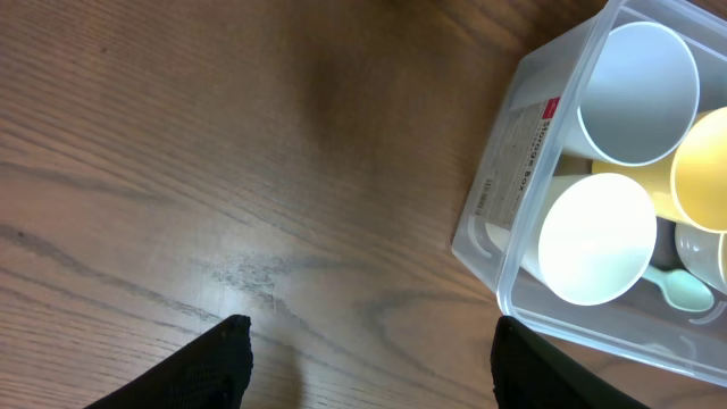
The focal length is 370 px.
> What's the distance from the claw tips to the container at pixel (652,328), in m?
0.358 m
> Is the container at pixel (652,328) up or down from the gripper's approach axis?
down
